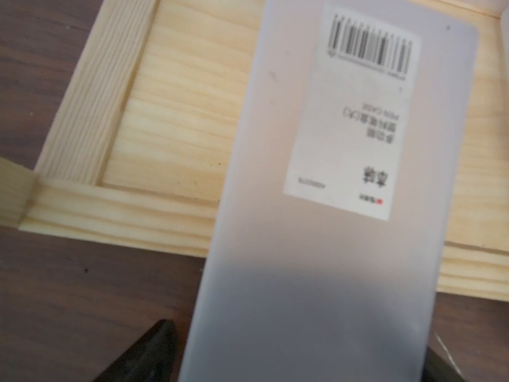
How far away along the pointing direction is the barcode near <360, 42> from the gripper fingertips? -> 25 mm.
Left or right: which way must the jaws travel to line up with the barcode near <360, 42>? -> Right.
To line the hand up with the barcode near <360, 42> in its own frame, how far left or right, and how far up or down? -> Right by 26 mm / up by 97 mm.
